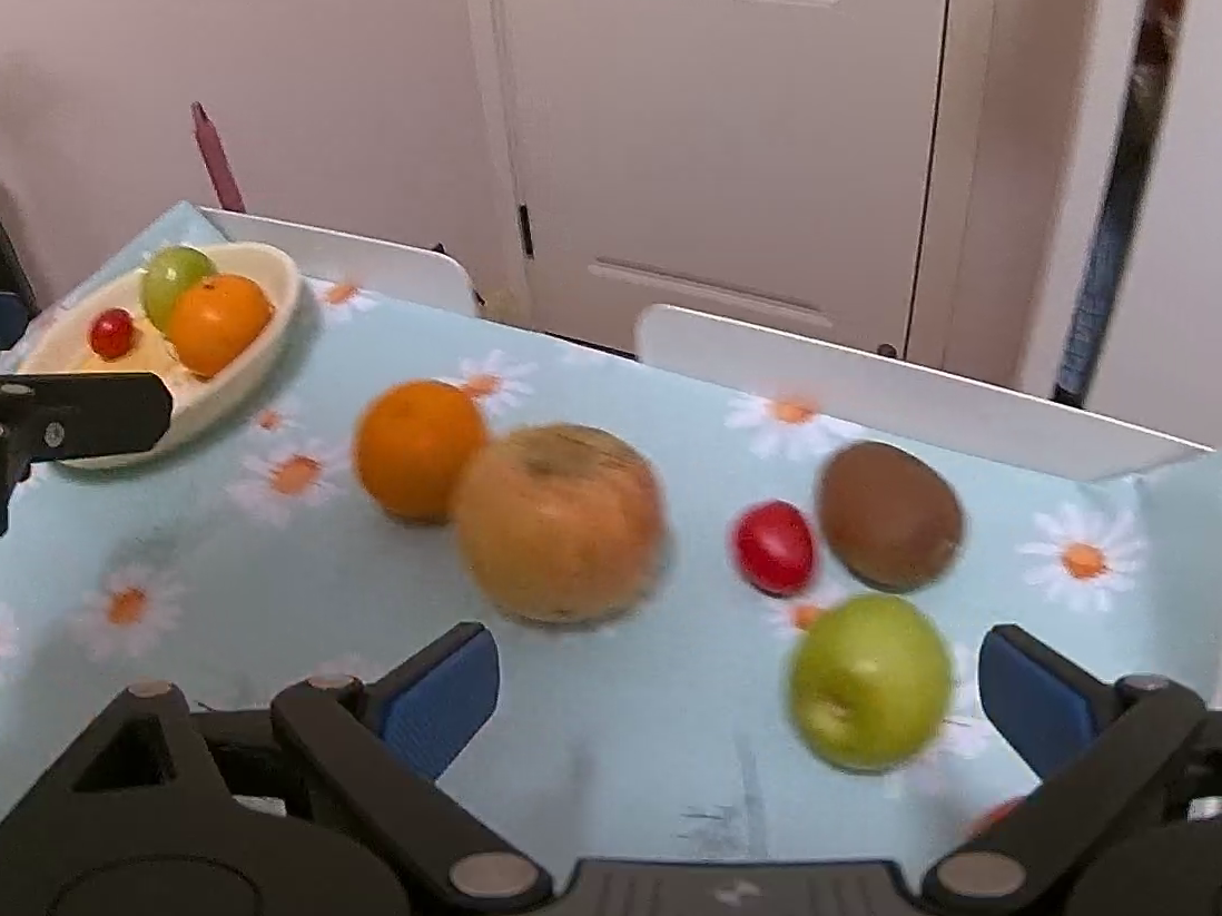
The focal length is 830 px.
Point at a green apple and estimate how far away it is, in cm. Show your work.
Position in the image: (871, 681)
Edge pixels: (787, 684), (954, 684)
Size in the image = 954 - 787 = 167 px
Real size ≈ 4.9 cm
Depth = focal length * real size / size in the image = 830 * 4.9 / 167 = 24.4 cm
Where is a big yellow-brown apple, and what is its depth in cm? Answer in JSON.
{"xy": [560, 523], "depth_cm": 25.3}
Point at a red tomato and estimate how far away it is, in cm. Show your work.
Position in the image: (775, 548)
Edge pixels: (759, 504), (790, 598)
Size in the image = sqrt((790 - 759)^2 + (598 - 504)^2) = 99 px
Real size ≈ 3.6 cm
Depth = focal length * real size / size in the image = 830 * 3.6 / 99 = 30.2 cm
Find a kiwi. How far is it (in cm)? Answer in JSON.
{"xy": [888, 514], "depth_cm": 29.2}
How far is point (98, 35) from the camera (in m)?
0.670
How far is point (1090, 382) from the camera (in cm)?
39.1
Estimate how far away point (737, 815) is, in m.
0.236
